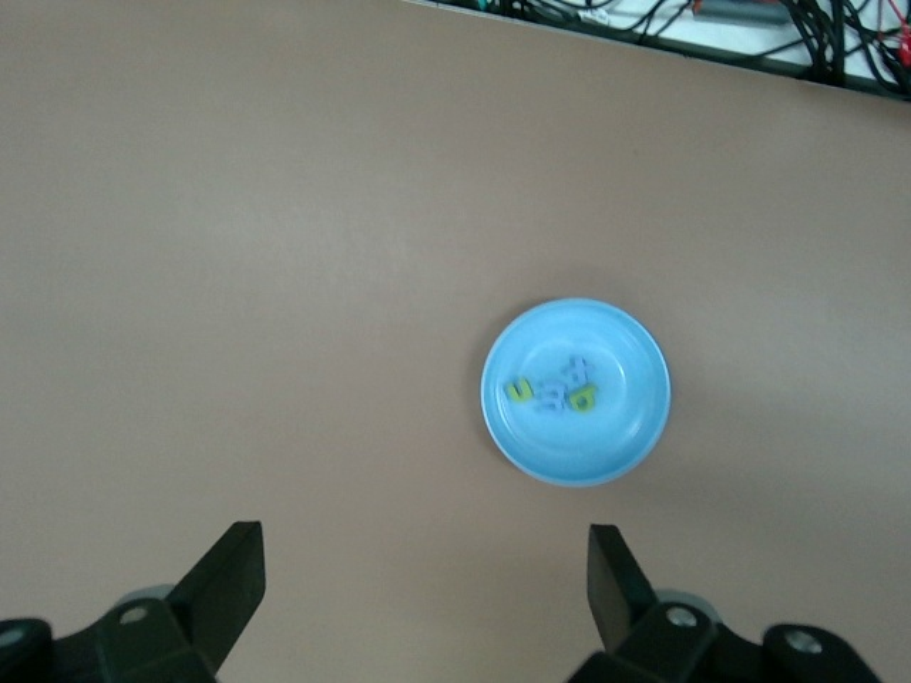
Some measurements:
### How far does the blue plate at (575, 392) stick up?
0.024 meters.

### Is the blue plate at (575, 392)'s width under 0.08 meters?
Nope.

